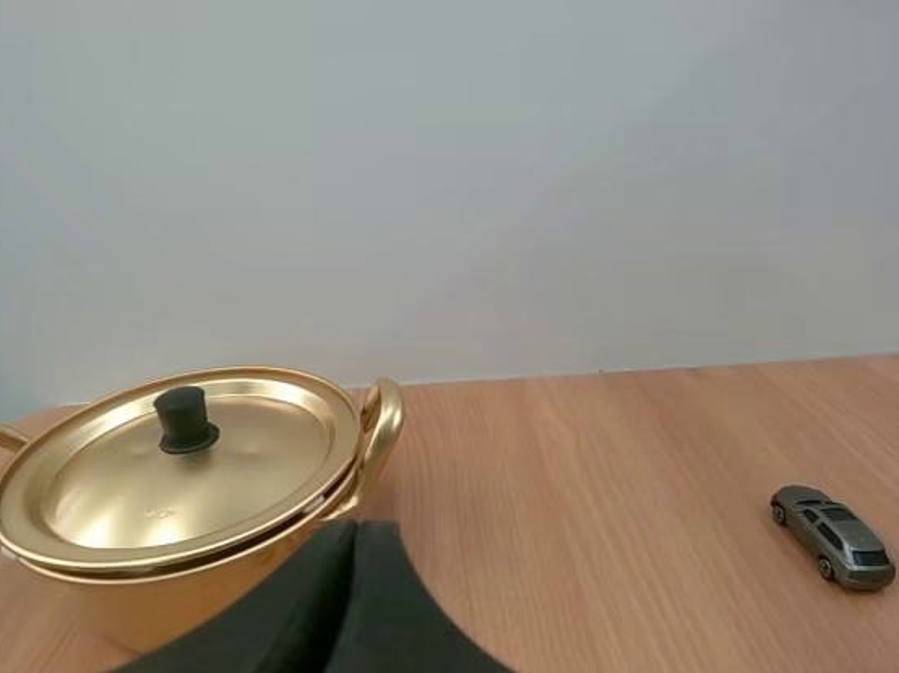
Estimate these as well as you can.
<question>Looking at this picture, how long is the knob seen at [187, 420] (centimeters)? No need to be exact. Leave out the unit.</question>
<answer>3</answer>
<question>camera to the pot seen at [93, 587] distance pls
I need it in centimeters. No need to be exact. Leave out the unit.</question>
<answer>24</answer>
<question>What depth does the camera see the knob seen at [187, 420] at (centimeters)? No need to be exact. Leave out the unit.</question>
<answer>29</answer>
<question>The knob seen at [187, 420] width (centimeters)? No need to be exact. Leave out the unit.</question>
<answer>2</answer>
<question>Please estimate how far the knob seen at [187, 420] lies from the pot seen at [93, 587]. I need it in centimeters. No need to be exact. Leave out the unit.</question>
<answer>8</answer>
